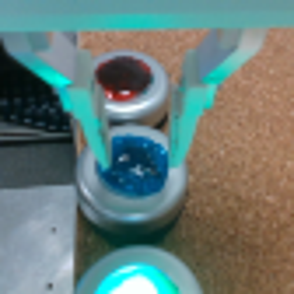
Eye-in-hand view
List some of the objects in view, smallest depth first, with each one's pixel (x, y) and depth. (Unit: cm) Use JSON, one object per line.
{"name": "glowing cyan button", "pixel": [138, 166], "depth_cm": 20.8}
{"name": "glowing cyan button", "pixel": [124, 78], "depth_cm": 25.4}
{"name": "silver metal plate", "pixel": [36, 225], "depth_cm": 70.7}
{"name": "black keyboard", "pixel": [26, 103], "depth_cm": 193.4}

